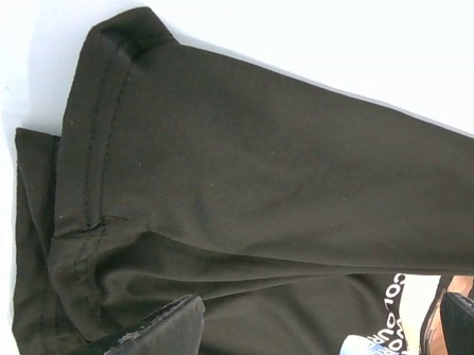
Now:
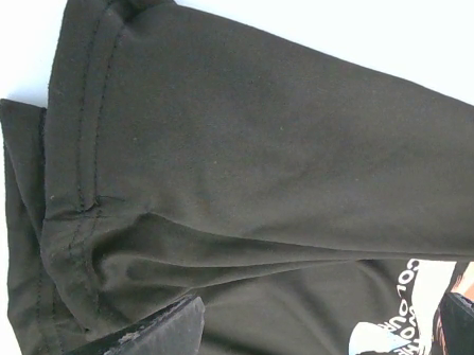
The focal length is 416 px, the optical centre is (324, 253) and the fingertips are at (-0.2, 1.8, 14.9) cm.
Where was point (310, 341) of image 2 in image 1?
[301, 354]
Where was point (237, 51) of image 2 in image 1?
[233, 84]
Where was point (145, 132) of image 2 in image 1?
[149, 158]
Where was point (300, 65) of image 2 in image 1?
[291, 96]
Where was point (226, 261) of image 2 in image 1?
[222, 276]
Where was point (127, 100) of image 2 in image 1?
[133, 129]
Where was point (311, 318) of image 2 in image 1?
[302, 331]
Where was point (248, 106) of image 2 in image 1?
[243, 133]
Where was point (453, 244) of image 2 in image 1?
[437, 259]
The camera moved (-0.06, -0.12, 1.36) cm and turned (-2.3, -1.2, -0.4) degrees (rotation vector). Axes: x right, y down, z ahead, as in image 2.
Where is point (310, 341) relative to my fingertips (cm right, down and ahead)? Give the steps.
In image 1: (301, 354)
Lens distortion: small
Without the rotation = (301, 354) rotated by (2.3, 1.2, 0.4) degrees = (309, 336)
Parallax in y = 336 - 341 = -5 px, too small to triangulate
Estimated depth: about 29.4 cm
Right of the camera = (x - centre x) * depth / focal length = (310 - 324) * 29.4 / 416 = -1.0 cm
Down from the camera = (y - centre y) * depth / focal length = (341 - 253) * 29.4 / 416 = 6.2 cm
Offset = (right, down, depth) - fingertips = (-1.0, 6.2, 29.4) - (-0.2, 1.8, 14.9) = (-0.8, 4.4, 14.5) cm
Would the fingertips close on that exact spot? no
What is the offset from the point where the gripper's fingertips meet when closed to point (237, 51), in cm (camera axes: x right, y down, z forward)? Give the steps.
In image 1: (233, 84)
Lens distortion: small
Without the rotation = (233, 84) rotated by (2.3, 1.2, 0.4) degrees = (242, 64)
Parallax in y = 64 - 51 = 13 px
Pixels from centre = 64 - 253 = -189 px
Depth = (focal length * move down - pixels from centre * move ahead) / parallax = (416 * (-0.12) - (-189) * 1.36) / 13 = (-49.92 - (-257.04)) / 13 = 207.12 / 13 = 15.9 cm
Right of the camera = (x - centre x) * depth / focal length = (237 - 324) * 15.9 / 416 = -3.3 cm
Down from the camera = (y - centre y) * depth / focal length = (51 - 253) * 15.9 / 416 = -7.7 cm
Offset = (right, down, depth) - fingertips = (-3.3, -7.7, 15.9) - (-0.2, 1.8, 14.9) = (-3.1, -9.5, 1.0) cm
Would the fingertips close on that exact spot? no
